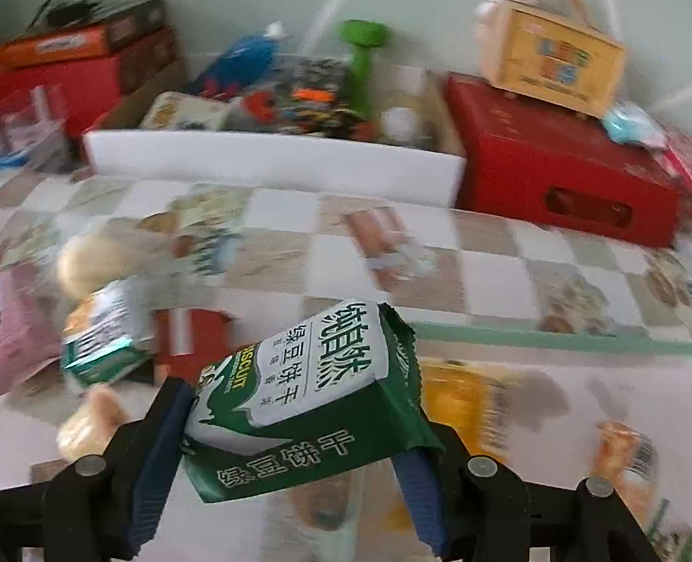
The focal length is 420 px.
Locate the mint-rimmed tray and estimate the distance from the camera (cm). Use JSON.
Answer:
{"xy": [546, 336], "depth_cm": 26.1}

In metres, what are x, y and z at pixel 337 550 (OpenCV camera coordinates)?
(0.001, 0.137, 0.182)

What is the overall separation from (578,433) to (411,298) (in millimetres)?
158

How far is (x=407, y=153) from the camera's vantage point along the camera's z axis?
1.294 ft

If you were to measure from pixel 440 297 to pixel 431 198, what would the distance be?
14.8 centimetres

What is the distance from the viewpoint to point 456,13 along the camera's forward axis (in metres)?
0.543

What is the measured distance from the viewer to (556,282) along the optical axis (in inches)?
13.25

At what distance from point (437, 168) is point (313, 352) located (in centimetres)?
33.9

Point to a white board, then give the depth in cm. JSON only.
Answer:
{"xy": [274, 163], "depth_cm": 40.2}

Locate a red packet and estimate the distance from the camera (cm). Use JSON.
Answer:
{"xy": [193, 333], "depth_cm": 23.3}

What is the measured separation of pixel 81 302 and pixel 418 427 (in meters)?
0.243

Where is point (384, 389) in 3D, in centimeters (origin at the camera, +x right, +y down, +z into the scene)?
(0.8, 2.3, 8.6)

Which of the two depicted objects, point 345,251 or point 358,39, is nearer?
point 345,251

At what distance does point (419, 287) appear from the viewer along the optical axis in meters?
0.316

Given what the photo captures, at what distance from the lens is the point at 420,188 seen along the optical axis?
415 mm

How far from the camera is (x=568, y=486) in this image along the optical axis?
0.208m

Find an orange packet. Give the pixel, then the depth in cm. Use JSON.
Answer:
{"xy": [468, 401], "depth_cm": 19.6}

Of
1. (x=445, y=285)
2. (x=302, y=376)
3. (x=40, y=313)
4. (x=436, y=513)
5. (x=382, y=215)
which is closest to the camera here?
(x=436, y=513)

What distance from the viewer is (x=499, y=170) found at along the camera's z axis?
44.5cm

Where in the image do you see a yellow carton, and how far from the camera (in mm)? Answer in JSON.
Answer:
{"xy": [553, 61], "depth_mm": 491}

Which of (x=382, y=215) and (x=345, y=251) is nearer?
(x=345, y=251)

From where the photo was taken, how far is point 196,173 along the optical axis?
409 millimetres
